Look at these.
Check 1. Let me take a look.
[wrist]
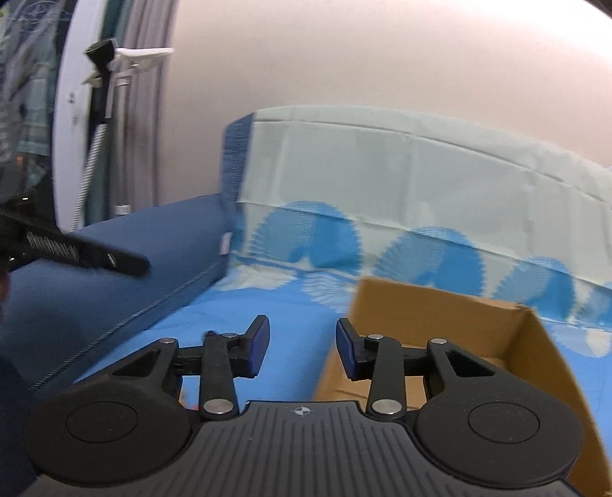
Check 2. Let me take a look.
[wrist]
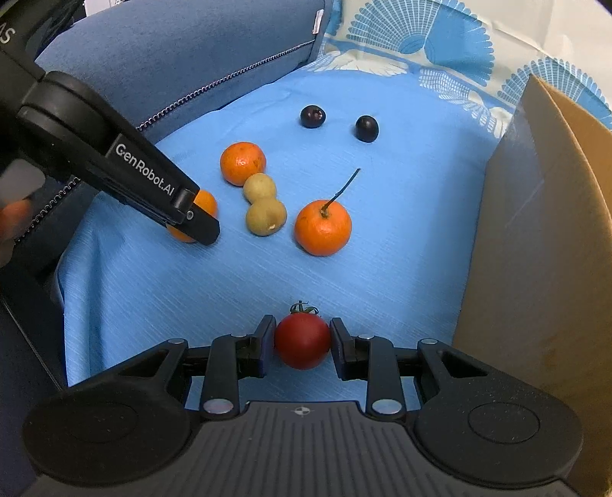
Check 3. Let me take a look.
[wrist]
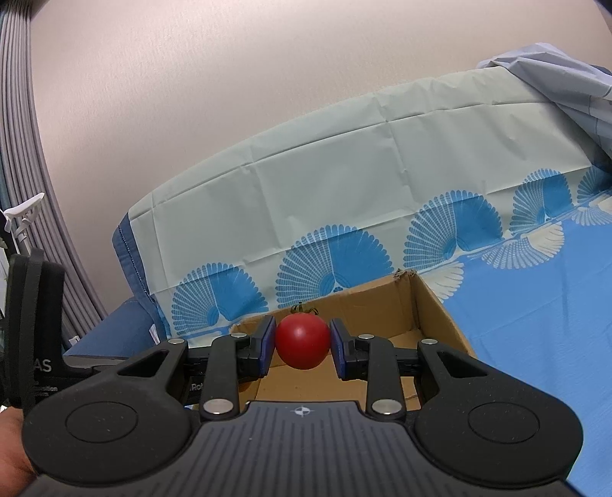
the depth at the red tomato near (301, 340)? about 12.8 cm
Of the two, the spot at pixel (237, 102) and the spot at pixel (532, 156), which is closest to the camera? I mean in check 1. the spot at pixel (532, 156)
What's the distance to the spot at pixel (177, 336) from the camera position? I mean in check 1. about 43.2 cm
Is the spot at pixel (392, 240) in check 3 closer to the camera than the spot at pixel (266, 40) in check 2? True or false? false
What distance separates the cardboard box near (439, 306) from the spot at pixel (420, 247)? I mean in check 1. about 23.6 cm
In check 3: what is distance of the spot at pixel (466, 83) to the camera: about 53.7 cm
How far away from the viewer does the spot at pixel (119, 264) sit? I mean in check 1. about 17.2 cm
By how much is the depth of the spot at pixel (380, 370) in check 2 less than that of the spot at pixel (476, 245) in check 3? 50.8 cm
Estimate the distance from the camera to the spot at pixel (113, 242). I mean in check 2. about 18.8 cm
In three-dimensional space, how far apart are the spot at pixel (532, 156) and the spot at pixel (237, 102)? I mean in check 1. about 88.4 cm
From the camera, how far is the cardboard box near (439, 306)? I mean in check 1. about 38.0 cm
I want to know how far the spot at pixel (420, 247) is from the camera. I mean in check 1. about 58.9 cm
